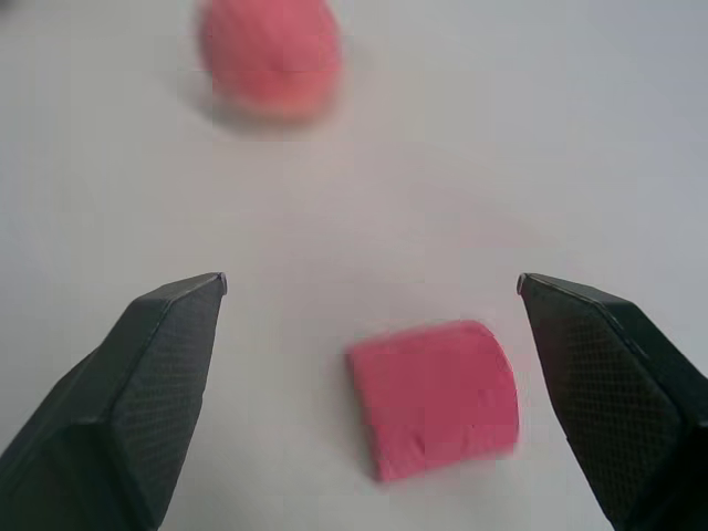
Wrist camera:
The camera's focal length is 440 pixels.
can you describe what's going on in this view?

two dark gripper fingers with textured inner pads reach in from the lower left and right over a plain pale surface. a reddish-pink block-like object with a curved side sits between them, toward the bottom. another reddish-pink, rounded object is near the top, cut off by the edge of the photo.

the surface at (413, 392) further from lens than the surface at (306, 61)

no

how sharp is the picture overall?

a bit soft and blurry

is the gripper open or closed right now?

open

